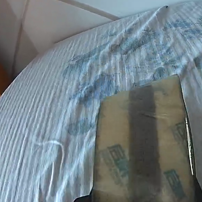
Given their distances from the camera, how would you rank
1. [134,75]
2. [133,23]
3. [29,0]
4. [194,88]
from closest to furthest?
[194,88]
[134,75]
[133,23]
[29,0]

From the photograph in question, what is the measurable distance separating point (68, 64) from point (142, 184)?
268mm

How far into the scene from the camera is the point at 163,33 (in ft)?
0.934

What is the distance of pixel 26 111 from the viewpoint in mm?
285

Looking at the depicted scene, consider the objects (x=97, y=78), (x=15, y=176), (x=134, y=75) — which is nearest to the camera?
(x=15, y=176)

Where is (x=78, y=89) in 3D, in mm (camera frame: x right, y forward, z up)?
(-29, 265, 15)

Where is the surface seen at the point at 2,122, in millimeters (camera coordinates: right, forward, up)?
(-151, 298, -29)

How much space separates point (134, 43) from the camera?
0.291m

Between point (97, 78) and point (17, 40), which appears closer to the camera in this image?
point (97, 78)

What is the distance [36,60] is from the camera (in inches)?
15.89

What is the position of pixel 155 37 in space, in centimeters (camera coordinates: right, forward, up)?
(7.3, 28.4, 9.0)

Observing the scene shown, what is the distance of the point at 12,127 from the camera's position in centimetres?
27.4

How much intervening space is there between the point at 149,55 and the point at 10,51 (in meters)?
0.356

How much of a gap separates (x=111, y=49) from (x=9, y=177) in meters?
0.218

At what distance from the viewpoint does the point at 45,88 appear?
0.305 m

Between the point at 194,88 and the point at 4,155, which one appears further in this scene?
the point at 4,155

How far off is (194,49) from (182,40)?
3.0cm

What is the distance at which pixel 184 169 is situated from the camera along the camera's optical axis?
86 millimetres

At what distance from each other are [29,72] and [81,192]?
0.910 feet

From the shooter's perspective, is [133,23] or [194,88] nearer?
[194,88]

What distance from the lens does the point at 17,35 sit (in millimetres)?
441

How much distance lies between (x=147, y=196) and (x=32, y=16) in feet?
1.406

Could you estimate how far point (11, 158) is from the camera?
0.231 metres
